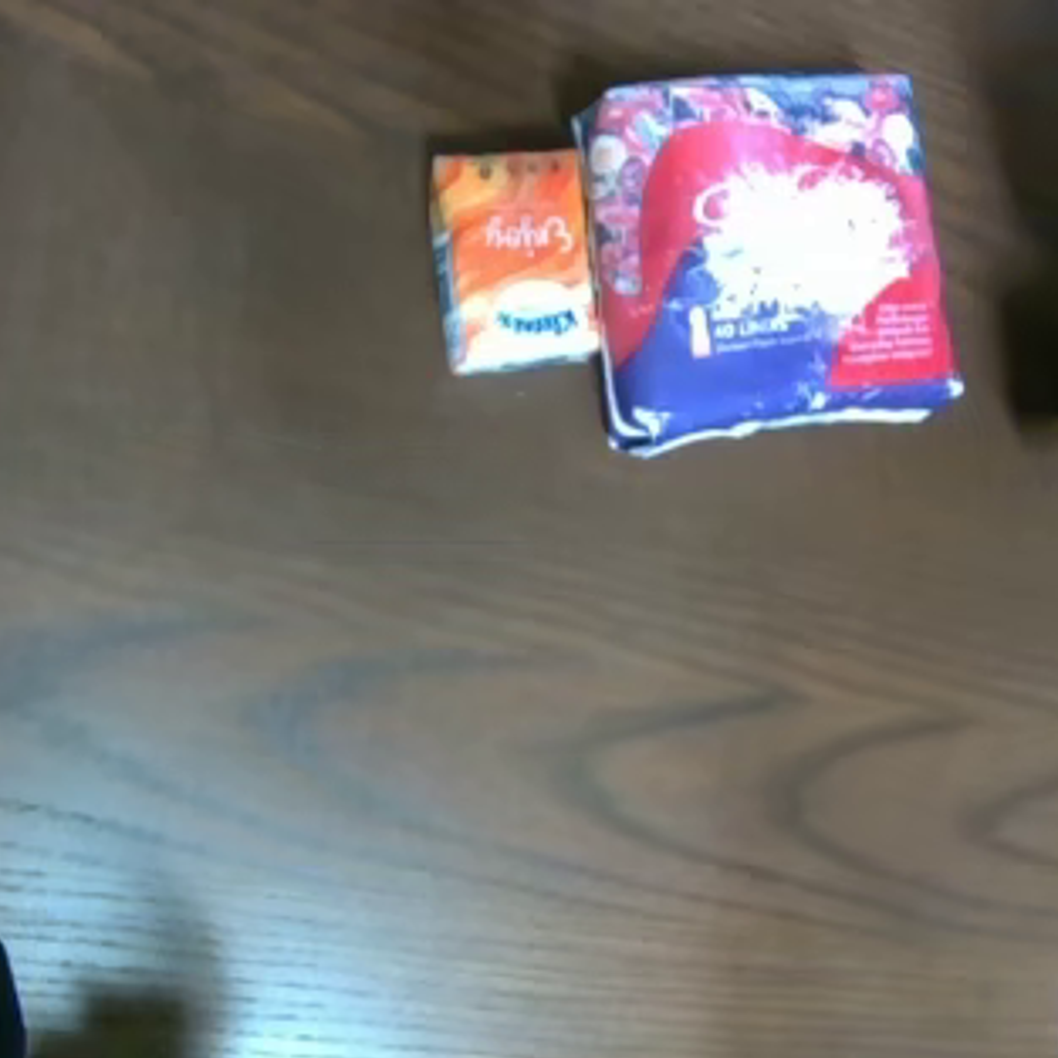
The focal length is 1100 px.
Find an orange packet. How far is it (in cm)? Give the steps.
Position in the image: (508, 204)
Edges: (502, 157), (523, 366)
Apparent span = sqrt((523 - 502)**2 + (366 - 157)**2) = 210 px
True span ~ 7.4 cm
Depth = focal length * true span / apparent span = 1100 * 7.4 / 210 = 38.8 cm
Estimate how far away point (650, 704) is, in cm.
44.1
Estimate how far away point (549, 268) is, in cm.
39.1
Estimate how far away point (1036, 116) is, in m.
0.483
